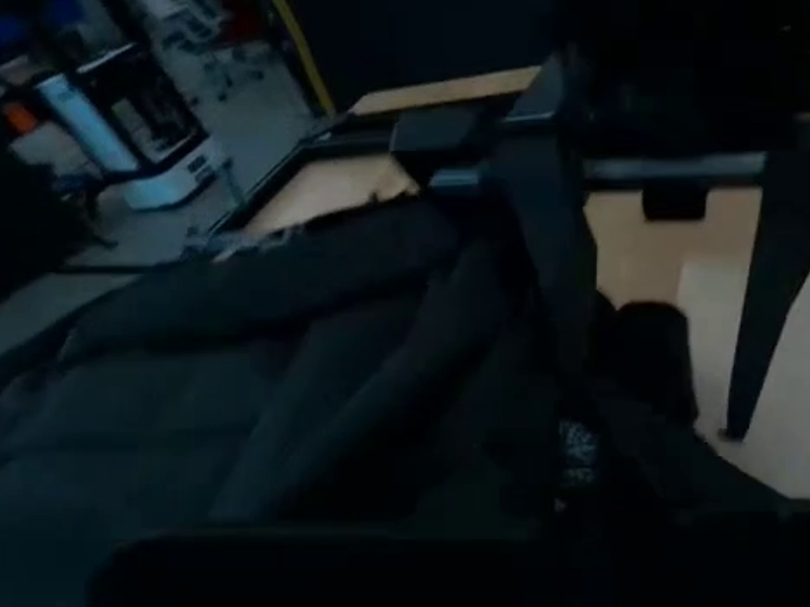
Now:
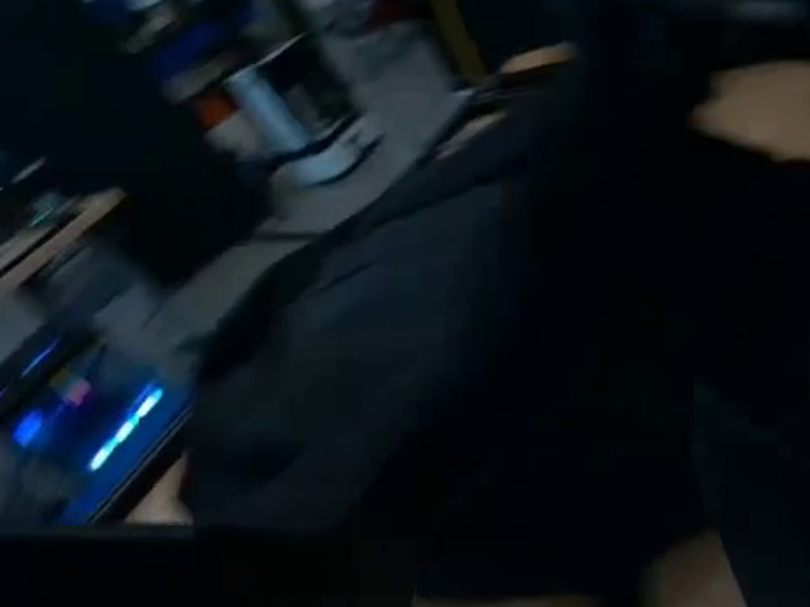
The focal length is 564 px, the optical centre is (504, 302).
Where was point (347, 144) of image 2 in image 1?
[190, 167]
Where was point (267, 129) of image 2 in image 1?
[92, 143]
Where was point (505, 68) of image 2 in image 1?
[355, 107]
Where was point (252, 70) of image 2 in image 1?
[69, 77]
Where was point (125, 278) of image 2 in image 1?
out of view
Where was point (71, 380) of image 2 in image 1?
out of view
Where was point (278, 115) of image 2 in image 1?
[104, 129]
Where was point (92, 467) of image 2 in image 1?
out of view
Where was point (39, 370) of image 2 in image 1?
out of view
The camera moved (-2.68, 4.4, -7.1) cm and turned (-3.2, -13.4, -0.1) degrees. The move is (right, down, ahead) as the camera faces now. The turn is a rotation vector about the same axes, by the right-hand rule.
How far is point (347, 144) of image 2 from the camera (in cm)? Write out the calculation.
In image 1: (190, 167)
Lens distortion: small
With the camera's turn undone = (190, 167) rotated by (3.2, 13.4, 0.1) degrees = (343, 147)
Parallax in x = 343 - 347 = -4 px, too small to triangulate
Estimated depth ~ 360.5 cm
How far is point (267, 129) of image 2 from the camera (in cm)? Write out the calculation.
In image 1: (92, 143)
Lens distortion: small
With the camera's turn undone = (92, 143) rotated by (3.2, 13.4, 0.1) degrees = (263, 130)
Parallax in x = 263 - 267 = -4 px, too small to triangulate
Estimated depth ~ 351.0 cm
